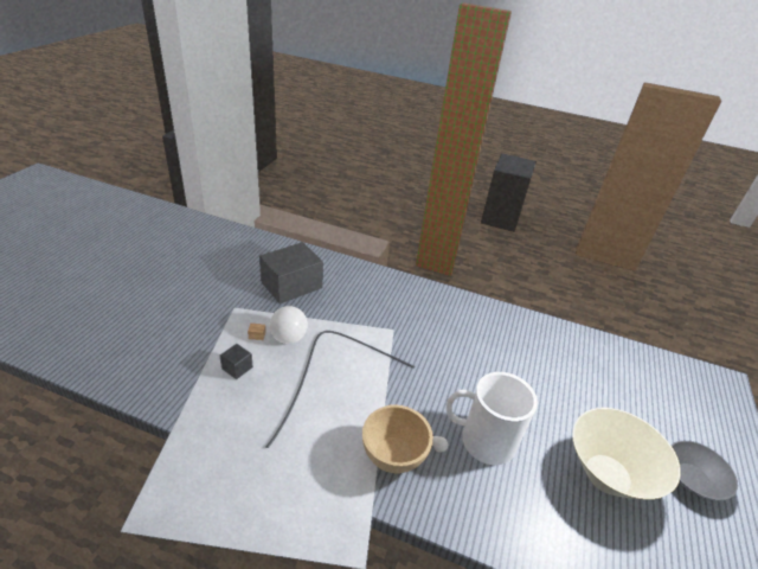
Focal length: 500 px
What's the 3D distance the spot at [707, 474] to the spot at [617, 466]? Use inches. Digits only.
5.5

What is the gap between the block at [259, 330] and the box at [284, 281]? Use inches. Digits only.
3.2

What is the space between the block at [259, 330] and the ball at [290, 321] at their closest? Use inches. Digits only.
0.5

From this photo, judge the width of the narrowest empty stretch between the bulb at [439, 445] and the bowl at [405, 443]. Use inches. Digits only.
0.6

